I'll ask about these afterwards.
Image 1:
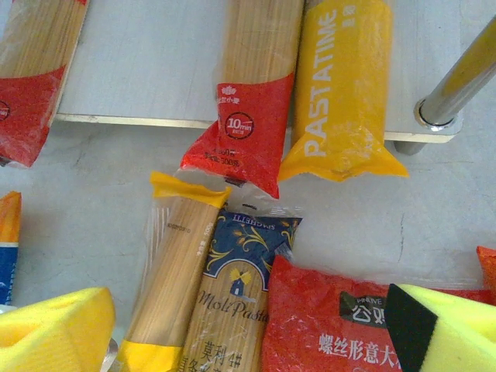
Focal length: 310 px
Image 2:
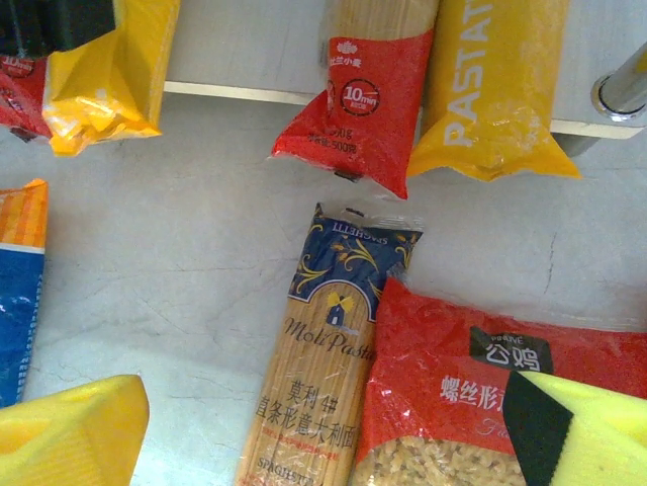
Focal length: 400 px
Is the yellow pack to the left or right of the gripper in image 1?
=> right
